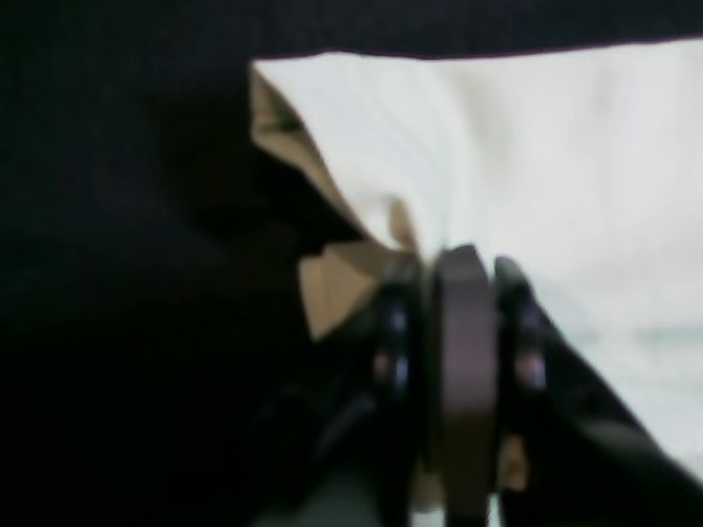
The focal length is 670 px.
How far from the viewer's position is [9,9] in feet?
0.570

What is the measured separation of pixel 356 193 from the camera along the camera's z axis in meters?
0.122

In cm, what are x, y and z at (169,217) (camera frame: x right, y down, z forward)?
(-4.2, -1.0, 16.6)

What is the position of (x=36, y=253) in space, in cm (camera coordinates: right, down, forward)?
(-7.6, -0.2, 17.7)

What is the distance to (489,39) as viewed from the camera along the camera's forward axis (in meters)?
0.143

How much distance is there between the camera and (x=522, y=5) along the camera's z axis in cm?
14.1

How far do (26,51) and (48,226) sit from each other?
0.041m

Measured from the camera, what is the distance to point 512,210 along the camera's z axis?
0.442ft

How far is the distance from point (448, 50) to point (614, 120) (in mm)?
39

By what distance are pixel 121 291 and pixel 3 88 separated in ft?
0.180

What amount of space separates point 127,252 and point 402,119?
7.7 centimetres

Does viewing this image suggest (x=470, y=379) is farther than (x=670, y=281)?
No

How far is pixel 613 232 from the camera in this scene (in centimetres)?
13.1

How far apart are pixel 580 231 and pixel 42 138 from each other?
128 mm

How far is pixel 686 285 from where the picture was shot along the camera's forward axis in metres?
0.128

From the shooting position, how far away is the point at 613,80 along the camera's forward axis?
13.6 cm

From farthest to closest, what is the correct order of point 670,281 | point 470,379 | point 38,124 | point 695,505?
1. point 38,124
2. point 670,281
3. point 470,379
4. point 695,505

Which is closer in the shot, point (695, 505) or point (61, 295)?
point (695, 505)

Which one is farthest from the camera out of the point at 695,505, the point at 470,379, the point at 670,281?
the point at 670,281

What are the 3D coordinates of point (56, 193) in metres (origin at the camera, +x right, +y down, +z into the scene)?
(-0.069, -0.016, 0.174)

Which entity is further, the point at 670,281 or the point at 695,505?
the point at 670,281

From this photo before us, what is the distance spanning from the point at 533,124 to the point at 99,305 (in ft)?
0.368

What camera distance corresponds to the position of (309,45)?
0.506 feet
